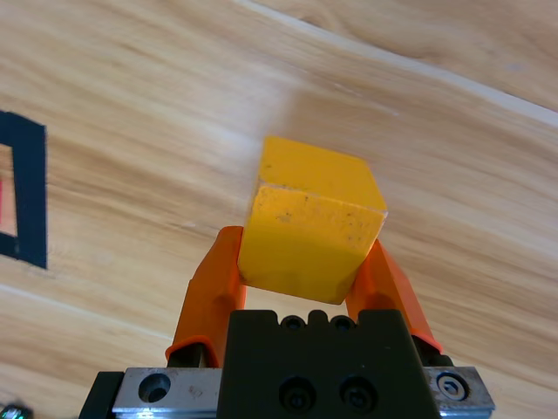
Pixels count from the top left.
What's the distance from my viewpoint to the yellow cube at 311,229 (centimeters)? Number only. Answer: 11
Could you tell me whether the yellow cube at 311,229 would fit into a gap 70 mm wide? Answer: yes
